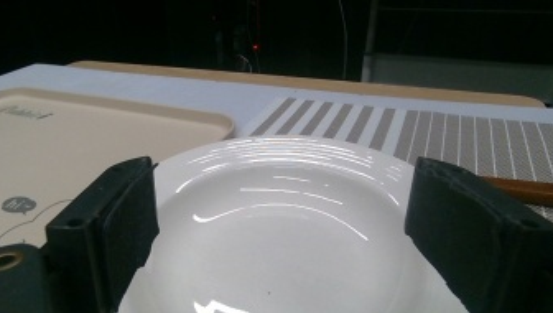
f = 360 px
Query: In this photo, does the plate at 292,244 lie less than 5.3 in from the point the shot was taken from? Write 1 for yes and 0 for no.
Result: 0
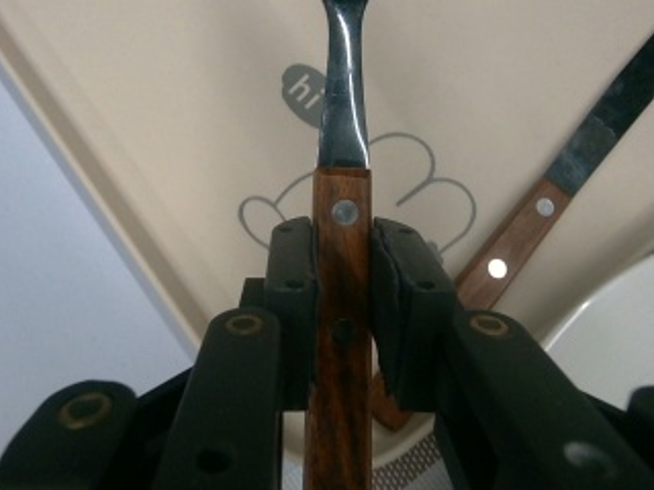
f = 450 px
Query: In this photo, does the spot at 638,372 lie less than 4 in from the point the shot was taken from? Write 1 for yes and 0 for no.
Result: 0
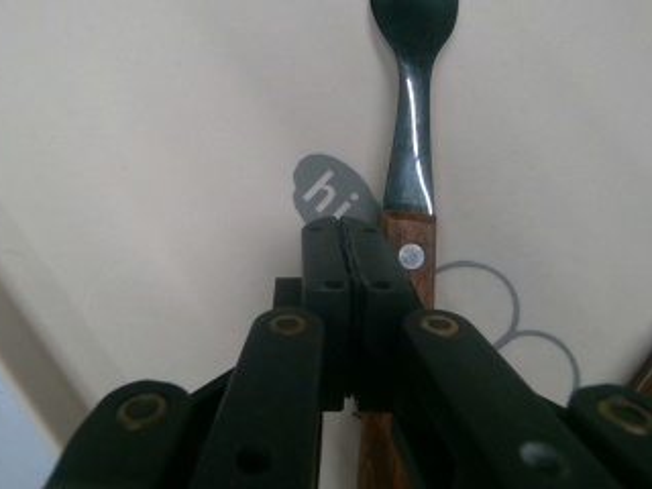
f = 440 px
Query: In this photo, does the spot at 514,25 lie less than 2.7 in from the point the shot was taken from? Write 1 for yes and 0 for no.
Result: 0
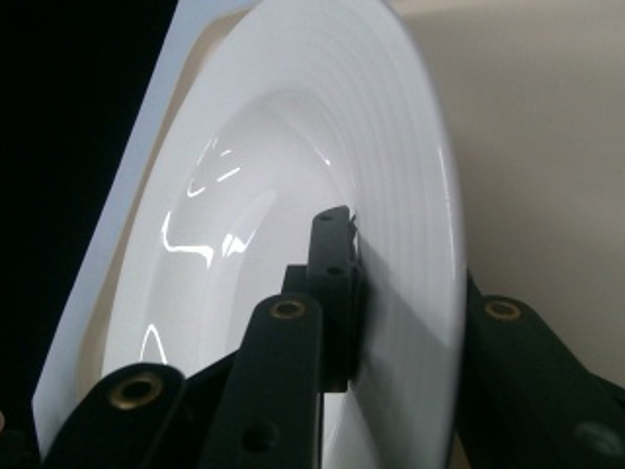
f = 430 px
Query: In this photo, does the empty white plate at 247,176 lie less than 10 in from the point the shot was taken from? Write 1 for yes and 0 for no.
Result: 1
